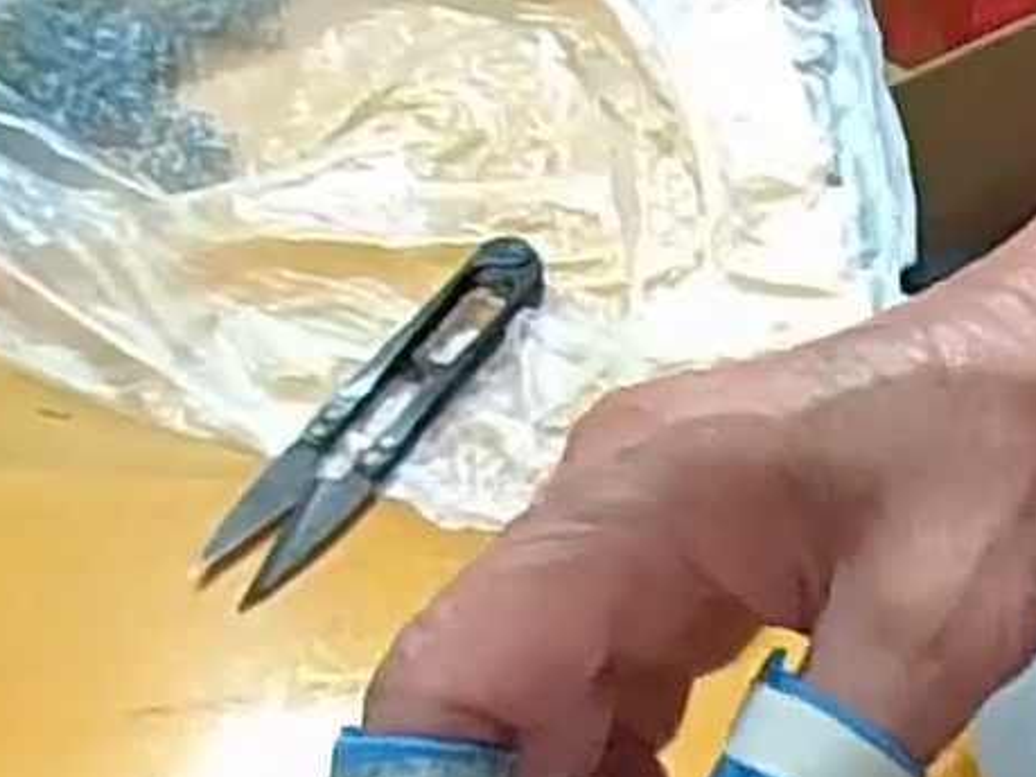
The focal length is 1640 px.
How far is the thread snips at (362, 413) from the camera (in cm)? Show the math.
Endpoints: (533, 247), (202, 585)
True span ≈ 10.4 cm
Apparent span = √((533 - 202)² + (585 - 247)²) = 473 px
Depth = focal length × true span / apparent span = 1640 × 10.4 / 473 = 36.1 cm
